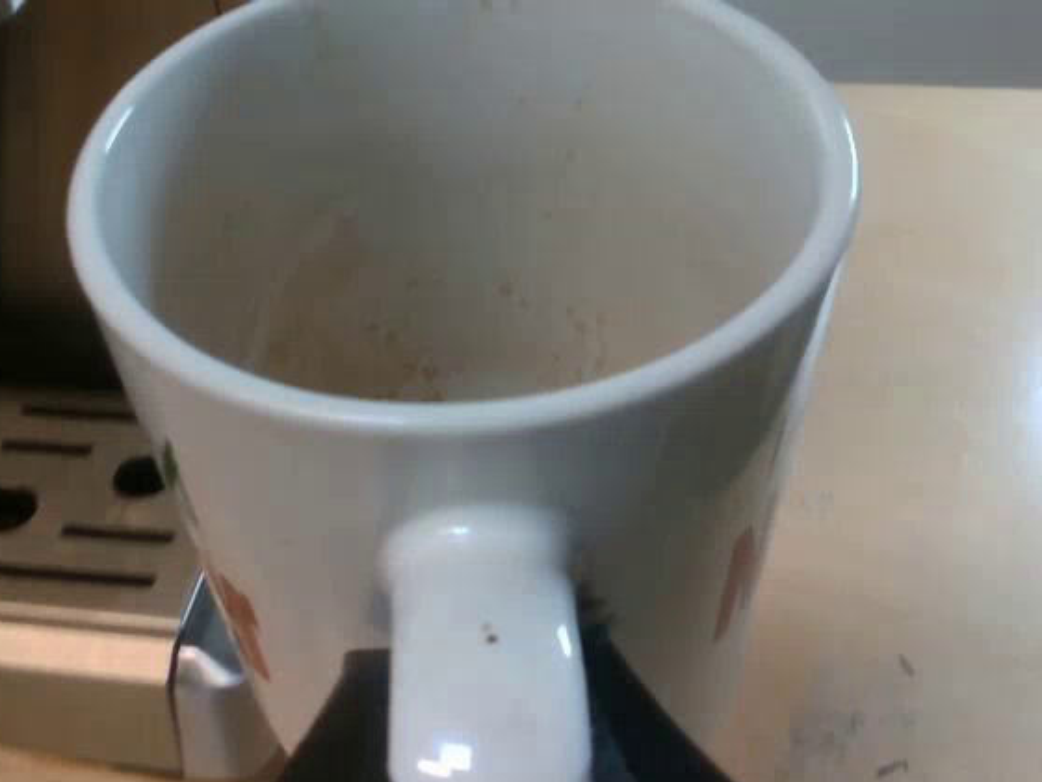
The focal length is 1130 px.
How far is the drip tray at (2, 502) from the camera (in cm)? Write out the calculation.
Real size ≈ 11.6 cm
Opposite edges: (65, 392), (65, 756)
Size in pixels = 756 − 392 = 364 px
Distance = focal length × real size ÷ size in pixels = 1130 × 11.6 ÷ 364 = 36.0 cm
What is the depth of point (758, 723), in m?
0.34
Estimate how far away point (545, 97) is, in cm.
15.2
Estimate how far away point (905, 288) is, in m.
0.48
